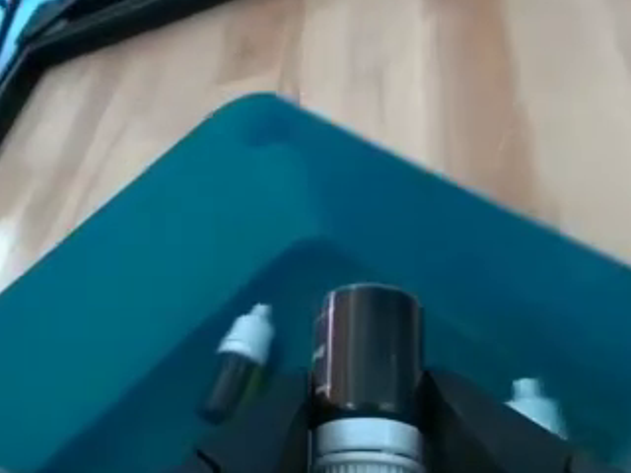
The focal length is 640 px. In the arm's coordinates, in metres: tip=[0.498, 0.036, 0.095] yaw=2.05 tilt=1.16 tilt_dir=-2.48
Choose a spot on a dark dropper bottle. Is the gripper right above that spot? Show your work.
Dark dropper bottle: at (363, 373)
Going straight down, the gripper lands at: (370, 401)
Error right in the image ≈ 0.004 m
Error up in the image ≈ -0.004 m
Image right, in the arm's axes = (cos(yaw), sin(yaw)) = (cos(2.05), sin(2.05)) = (-0.461, 0.887)
Image up, in the arm's axes = (-sin(yaw), cos(yaw)) = (-0.887, -0.461)
Move = error right × image right + error up × image up = 0.004 × (-0.461, 0.887) + (-0.004) × (-0.887, -0.461) = (0.002, 0.005) m
New position = tip + move = (0.498, 0.036) + (0.002, 0.005) = (0.500, 0.041) m
Length of the move = √(0.002² + 0.005²) = 0.005 m
Lined up (within 0.02 m)? 0.005 < 0.02, so yes
